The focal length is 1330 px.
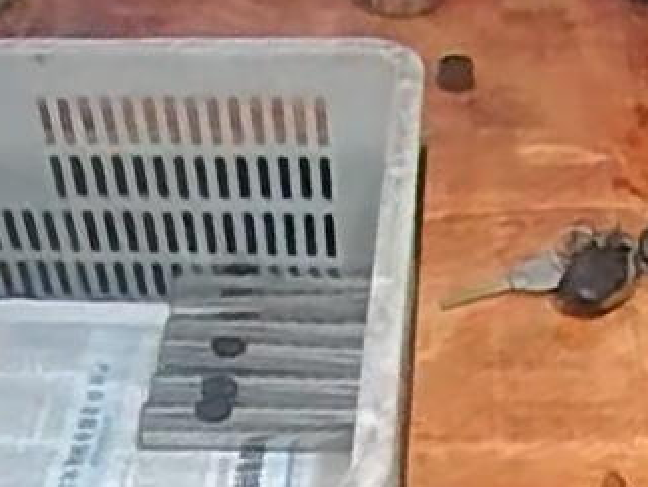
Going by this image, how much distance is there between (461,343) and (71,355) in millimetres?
296

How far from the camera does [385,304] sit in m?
0.618

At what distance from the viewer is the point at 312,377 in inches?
32.33

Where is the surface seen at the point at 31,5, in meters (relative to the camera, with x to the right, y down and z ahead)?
(-0.212, -0.173, 0.997)

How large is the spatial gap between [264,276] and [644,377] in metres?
0.324

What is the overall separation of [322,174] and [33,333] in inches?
8.63

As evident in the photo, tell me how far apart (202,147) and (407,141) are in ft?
0.612

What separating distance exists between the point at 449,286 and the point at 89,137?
10.59 inches

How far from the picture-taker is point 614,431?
25.16 inches

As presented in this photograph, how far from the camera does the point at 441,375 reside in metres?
0.670

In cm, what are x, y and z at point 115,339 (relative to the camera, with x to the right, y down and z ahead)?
(-13.5, 6.3, 88.0)

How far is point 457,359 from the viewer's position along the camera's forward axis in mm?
681

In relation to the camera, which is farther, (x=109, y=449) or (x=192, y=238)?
(x=192, y=238)

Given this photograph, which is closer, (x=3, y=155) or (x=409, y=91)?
(x=409, y=91)

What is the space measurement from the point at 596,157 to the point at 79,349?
353 mm

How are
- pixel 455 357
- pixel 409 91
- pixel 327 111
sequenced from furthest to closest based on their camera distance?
pixel 327 111, pixel 409 91, pixel 455 357

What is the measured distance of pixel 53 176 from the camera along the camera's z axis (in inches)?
34.82

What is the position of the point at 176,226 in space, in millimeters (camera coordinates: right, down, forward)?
(-98, -11, 899)

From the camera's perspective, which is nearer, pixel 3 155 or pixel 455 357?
pixel 455 357

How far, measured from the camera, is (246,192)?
34.65 inches

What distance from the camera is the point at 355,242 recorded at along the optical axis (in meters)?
0.888

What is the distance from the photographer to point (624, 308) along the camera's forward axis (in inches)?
27.71

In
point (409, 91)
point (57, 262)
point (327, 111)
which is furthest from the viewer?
point (57, 262)
